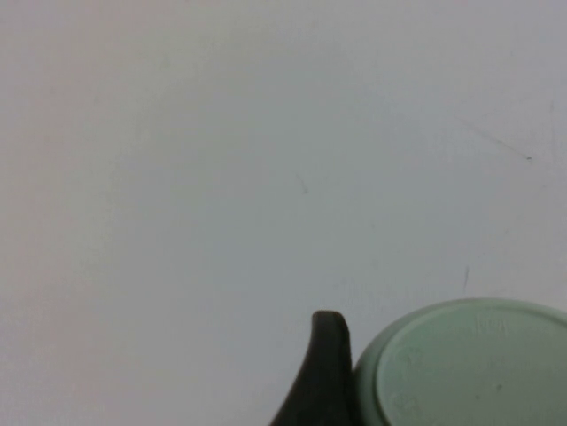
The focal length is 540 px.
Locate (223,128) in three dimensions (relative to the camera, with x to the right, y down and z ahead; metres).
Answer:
(-0.034, -0.050, 0.297)

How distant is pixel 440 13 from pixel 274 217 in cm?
15.0

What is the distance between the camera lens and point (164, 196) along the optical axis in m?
0.292

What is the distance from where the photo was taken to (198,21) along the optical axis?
303 millimetres

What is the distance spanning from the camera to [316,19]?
304 millimetres

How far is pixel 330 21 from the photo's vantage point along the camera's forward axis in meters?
0.304

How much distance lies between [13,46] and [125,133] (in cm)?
8.0

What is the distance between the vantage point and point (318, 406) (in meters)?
0.077

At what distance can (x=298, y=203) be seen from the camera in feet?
0.956

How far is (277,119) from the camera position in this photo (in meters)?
0.298

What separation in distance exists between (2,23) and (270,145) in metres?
0.165

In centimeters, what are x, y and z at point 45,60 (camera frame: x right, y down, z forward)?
(-13.2, -8.7, 30.1)

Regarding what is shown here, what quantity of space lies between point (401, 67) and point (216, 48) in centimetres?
10.4

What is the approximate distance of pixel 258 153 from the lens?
0.969ft

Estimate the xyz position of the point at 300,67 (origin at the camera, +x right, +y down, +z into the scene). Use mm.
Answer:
(9, -84, 301)

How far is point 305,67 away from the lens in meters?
0.301

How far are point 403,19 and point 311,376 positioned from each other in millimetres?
268

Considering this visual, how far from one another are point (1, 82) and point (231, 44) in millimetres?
128
